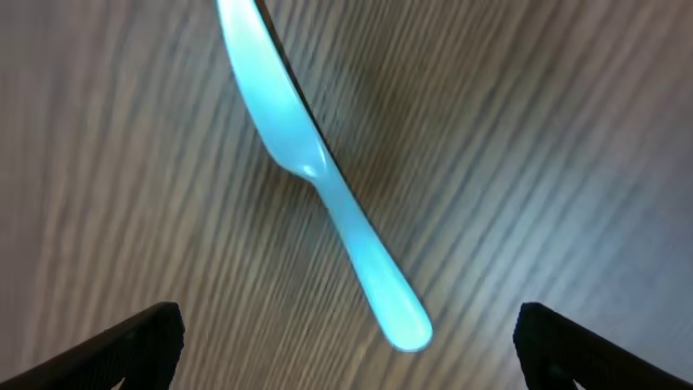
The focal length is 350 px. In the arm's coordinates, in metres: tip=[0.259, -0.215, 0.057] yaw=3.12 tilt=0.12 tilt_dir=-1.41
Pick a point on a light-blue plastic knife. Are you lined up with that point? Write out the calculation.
Light-blue plastic knife: pixel (352, 233)
Going straight down, the gripper lands at: (347, 225)
Gap right in the picture ≈ 0.002 m
Gap up in the picture ≈ -0.004 m
Picture right, in the arm's axes = (cos(yaw), sin(yaw)) = (cos(3.12), sin(3.12)) = (-1.000, 0.022)
Picture up, in the arm's axes = (-sin(yaw), cos(yaw)) = (-0.022, -1.000)
Move = gap right × picture right + gap up × picture up = 0.002 × (-1.000, 0.022) + (-0.004) × (-0.022, -1.000) = (-0.002, 0.004) m
Target = tip + move = (0.259, -0.215) + (-0.002, 0.004) = (0.257, -0.211) m
Distance to move = √((-0.002)² + 0.004²) = 0.004 m
Lined up (within 0.02 m)? 0.004 < 0.02, so yes
